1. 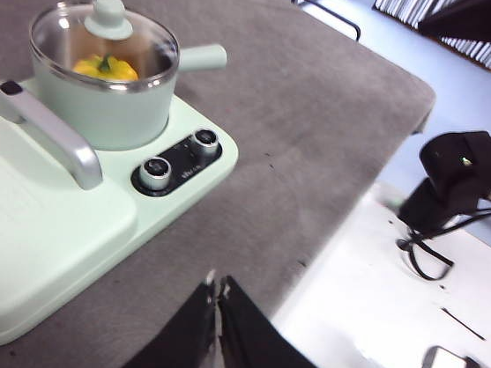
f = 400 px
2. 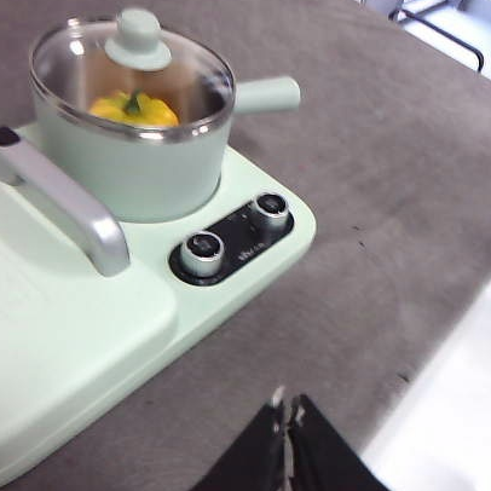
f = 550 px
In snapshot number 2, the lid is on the left.
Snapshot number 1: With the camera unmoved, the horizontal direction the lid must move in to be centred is right.
